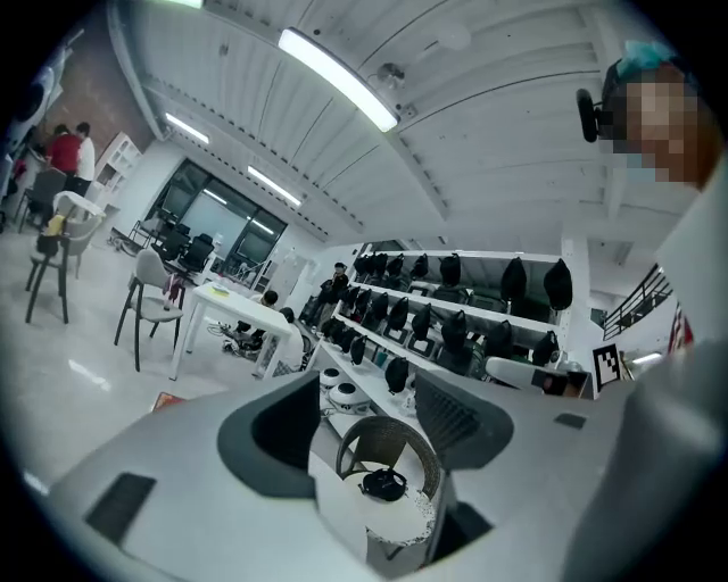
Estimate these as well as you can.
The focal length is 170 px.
How far does the point at (x=408, y=217) lie from the point of view of this shot in cm? Answer in JSON.
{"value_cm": 272}
Find the distance between the point at (x=446, y=364) and the point at (x=382, y=226). Report lengths in cm. Answer in JSON.
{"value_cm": 292}
At what distance from the camera does the point at (x=261, y=154) appear in cm? Answer in JSON.
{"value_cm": 218}
Say the depth of the point at (x=382, y=226). Report lengths in cm. Answer in JSON.
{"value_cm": 337}
Tell me the distance between the point at (x=408, y=217) and the point at (x=261, y=154). Report lengths in cm. Answer in JSON.
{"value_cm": 278}
